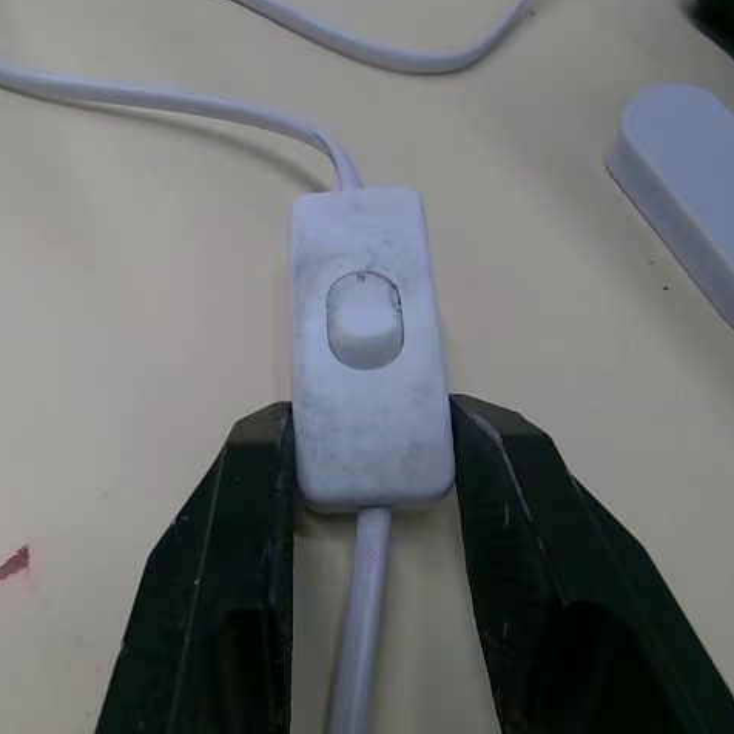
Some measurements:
the switch breadth:
11 millimetres
